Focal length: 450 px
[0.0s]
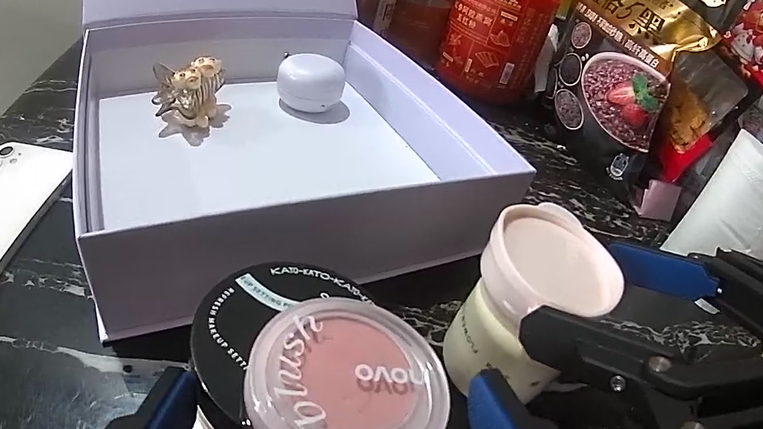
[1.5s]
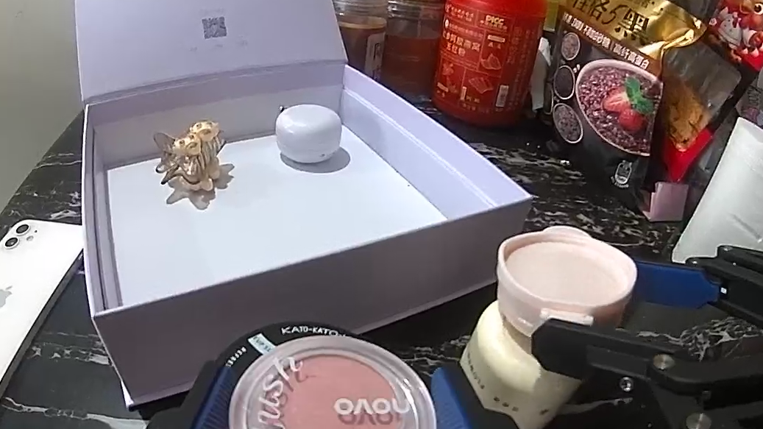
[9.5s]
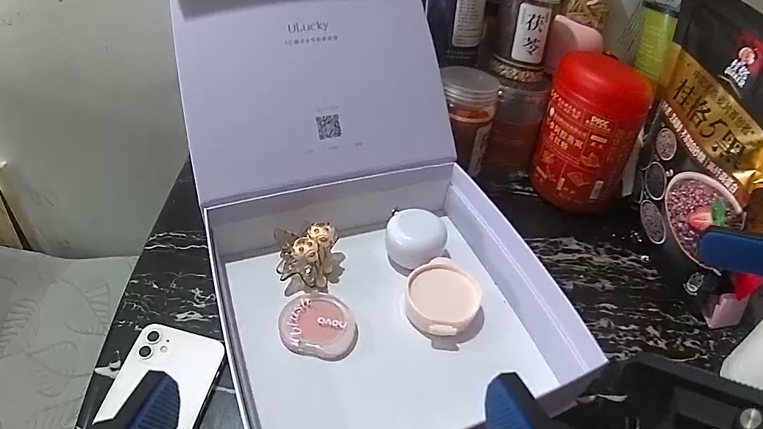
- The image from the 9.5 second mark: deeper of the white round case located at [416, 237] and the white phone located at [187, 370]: The white round case.
